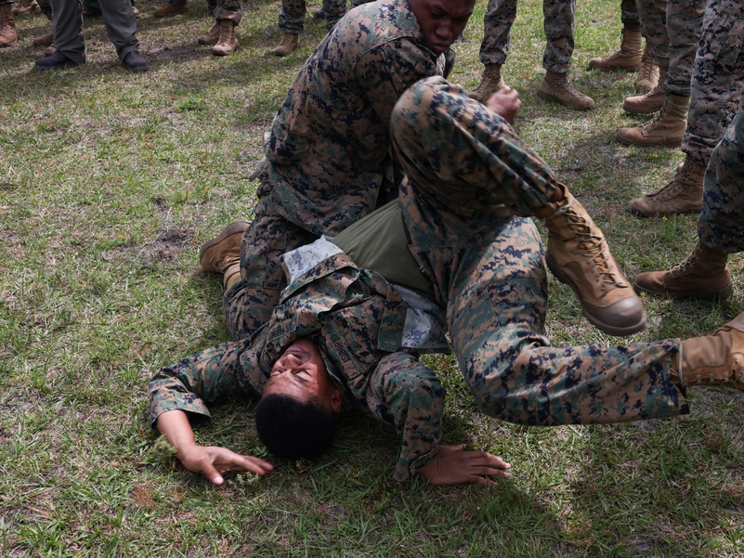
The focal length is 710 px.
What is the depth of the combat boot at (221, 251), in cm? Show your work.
Opposite edges: (237, 221), (225, 290)
Actual size: about 37.5 cm
Apparent size = sqrt((237 - 225)^2 + (290 - 221)^2) = 70 px
Distance = focal length * actual size / apparent size = 710 * 37.5 / 70 = 380.4 cm
